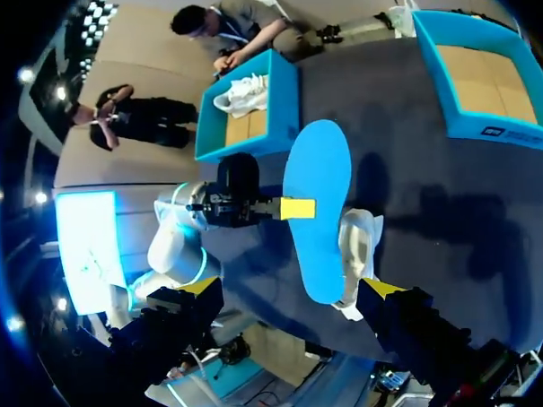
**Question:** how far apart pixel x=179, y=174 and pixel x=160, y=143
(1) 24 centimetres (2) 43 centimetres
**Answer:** 2

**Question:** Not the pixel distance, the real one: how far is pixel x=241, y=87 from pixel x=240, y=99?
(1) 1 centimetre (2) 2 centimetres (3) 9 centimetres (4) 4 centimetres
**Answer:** 4

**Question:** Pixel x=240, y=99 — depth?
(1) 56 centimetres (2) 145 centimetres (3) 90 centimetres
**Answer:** 1

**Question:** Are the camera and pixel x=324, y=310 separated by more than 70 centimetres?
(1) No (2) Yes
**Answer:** 1

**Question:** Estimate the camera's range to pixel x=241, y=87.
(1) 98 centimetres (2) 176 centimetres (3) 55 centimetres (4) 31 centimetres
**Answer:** 3

